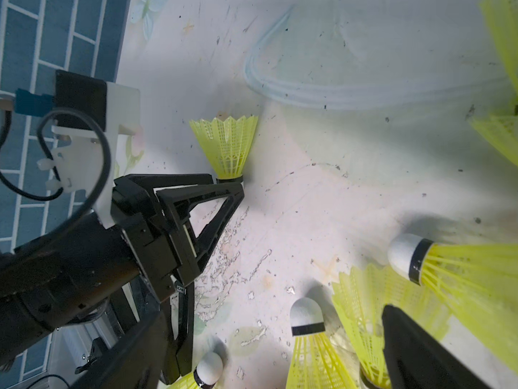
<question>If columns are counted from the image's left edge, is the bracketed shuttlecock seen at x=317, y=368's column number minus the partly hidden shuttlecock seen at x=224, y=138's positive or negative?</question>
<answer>Positive.</answer>
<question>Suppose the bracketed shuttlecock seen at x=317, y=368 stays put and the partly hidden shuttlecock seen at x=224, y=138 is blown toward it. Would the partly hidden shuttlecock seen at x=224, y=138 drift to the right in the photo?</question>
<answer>Yes.</answer>
